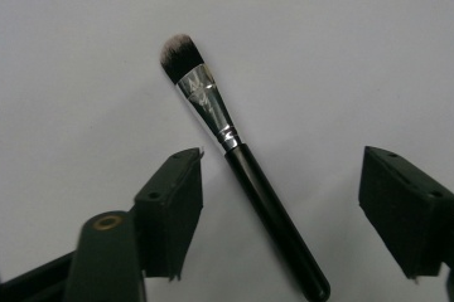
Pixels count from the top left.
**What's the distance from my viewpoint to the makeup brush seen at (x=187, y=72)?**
It's 139 millimetres away.

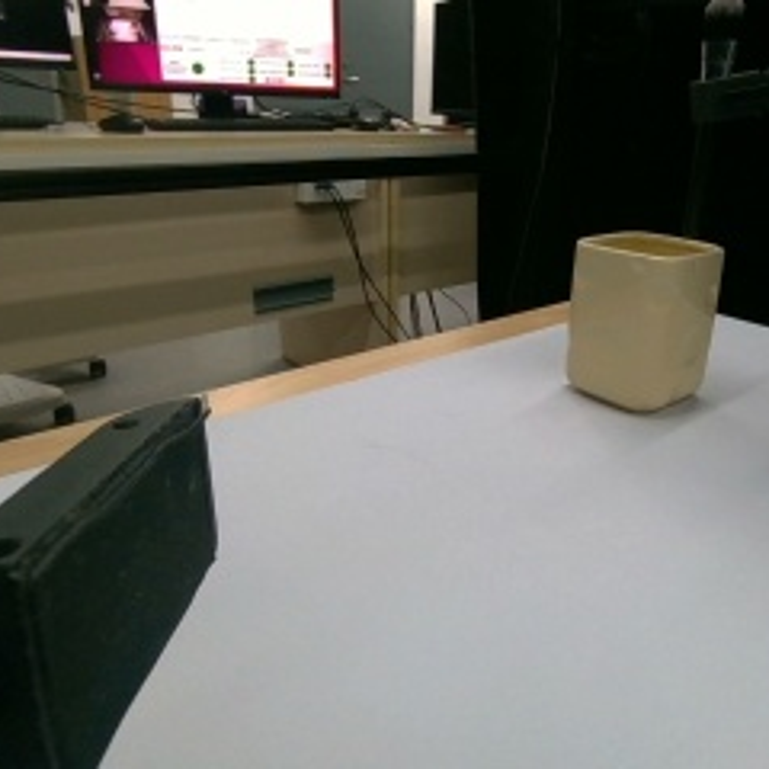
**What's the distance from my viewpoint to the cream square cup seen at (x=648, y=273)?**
It's 438 millimetres away.

